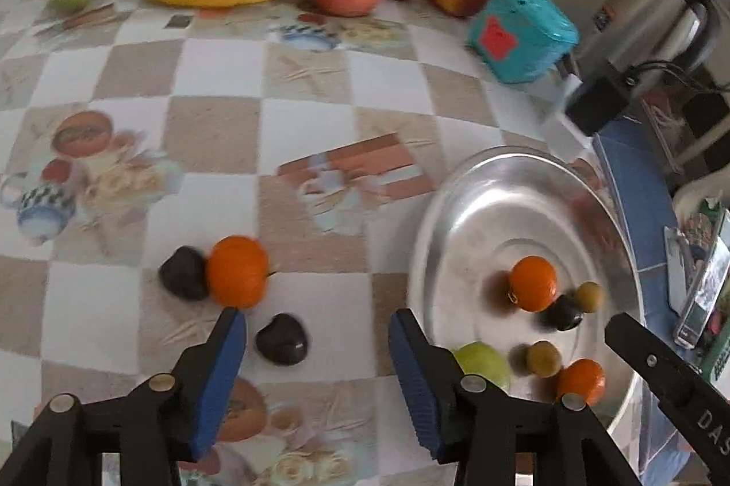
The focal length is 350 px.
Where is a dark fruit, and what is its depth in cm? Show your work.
Position in the image: (280, 343)
Edges: (267, 359), (302, 324)
Apparent size = √((302 − 267)² + (359 − 324)²) = 49 px
Real size ≈ 2.5 cm
Depth = focal length × real size ÷ apparent size = 350 × 2.5 ÷ 49 = 17.9 cm
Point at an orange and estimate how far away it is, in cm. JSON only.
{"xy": [532, 278], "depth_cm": 19.0}
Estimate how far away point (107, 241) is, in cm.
18.5
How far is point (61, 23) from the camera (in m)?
0.24
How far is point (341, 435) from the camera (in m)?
0.17
